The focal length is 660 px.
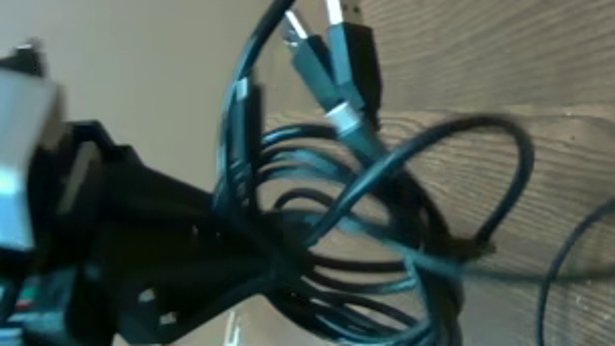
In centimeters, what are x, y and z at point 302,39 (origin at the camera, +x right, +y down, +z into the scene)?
(-0.1, -4.5, 22.8)

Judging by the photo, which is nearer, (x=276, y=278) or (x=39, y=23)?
(x=276, y=278)

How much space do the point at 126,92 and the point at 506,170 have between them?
0.68m

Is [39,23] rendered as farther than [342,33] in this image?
Yes

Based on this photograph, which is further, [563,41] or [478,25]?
[478,25]

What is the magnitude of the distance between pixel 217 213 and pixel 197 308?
0.146 feet

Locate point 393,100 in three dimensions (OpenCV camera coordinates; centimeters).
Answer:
(7.3, -5.9, 54.3)

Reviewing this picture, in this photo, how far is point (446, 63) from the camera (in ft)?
1.52

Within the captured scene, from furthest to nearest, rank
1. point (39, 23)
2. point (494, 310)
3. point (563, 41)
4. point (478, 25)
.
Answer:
point (39, 23)
point (478, 25)
point (494, 310)
point (563, 41)

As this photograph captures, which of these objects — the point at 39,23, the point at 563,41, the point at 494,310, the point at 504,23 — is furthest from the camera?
the point at 39,23

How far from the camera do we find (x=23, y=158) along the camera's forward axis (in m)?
0.20

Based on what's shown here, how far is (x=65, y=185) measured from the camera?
0.800 feet

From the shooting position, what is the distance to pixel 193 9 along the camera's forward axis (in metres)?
0.95

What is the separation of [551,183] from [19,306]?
25.1 cm

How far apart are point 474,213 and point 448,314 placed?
181 mm

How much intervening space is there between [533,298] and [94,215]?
222mm

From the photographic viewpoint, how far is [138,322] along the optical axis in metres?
0.26

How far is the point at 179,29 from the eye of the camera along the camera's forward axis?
95.1 cm

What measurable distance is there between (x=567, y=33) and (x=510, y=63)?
5.1cm

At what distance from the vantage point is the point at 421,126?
484 millimetres

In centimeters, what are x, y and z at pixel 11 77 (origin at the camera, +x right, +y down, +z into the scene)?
(-8.7, -2.8, 20.6)

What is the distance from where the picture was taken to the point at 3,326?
230 millimetres

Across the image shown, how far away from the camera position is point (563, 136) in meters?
0.33
